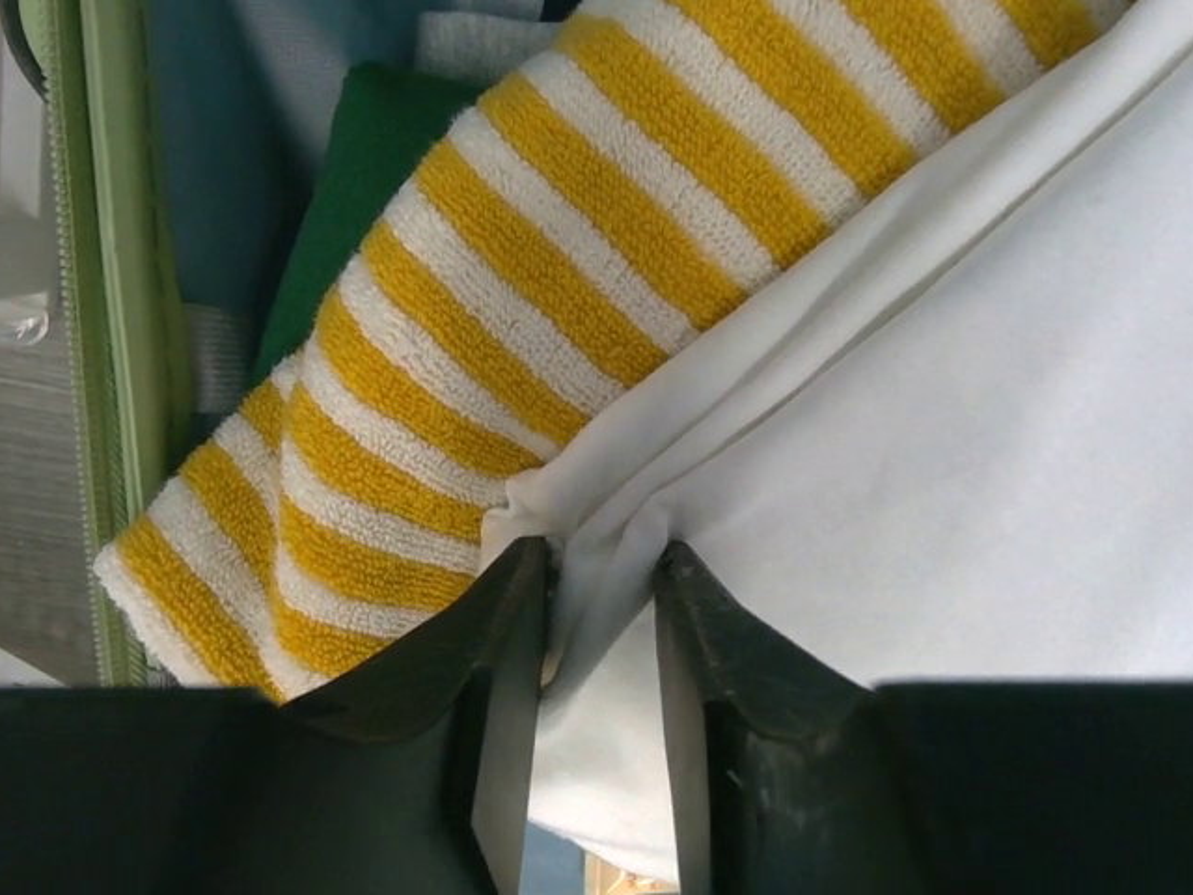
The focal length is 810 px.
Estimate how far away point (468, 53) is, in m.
0.19
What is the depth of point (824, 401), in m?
0.13
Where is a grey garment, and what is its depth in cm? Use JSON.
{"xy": [472, 47], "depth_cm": 18.7}
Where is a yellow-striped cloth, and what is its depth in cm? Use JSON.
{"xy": [647, 172], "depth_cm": 12.1}
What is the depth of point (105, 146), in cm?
13.3
